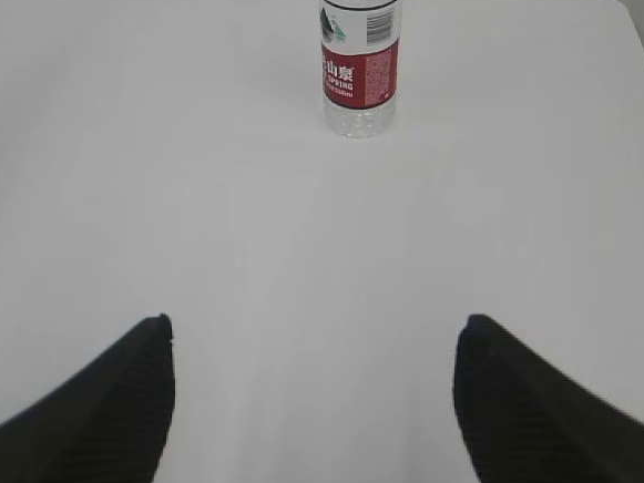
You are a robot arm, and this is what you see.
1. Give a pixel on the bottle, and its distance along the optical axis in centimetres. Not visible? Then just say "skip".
(359, 65), 41 cm
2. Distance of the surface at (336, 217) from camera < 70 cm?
Yep.
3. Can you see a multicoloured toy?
Nope.
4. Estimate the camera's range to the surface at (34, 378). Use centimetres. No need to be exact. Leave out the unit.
35
